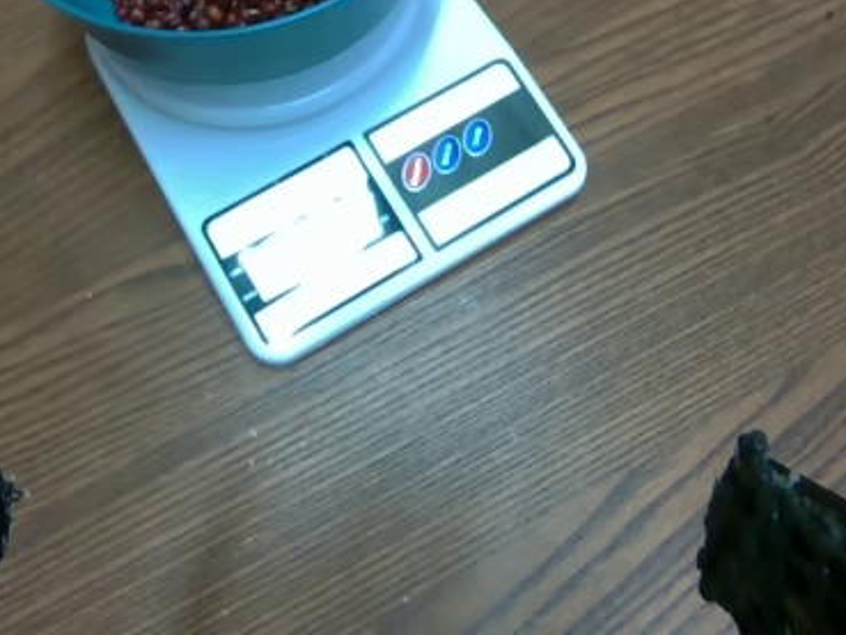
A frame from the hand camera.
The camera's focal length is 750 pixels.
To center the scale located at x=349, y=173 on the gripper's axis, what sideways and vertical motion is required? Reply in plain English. The gripper should go 8 millimetres left and 39 millimetres down.
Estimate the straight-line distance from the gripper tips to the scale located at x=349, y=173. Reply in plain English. Roughly 206 millimetres.
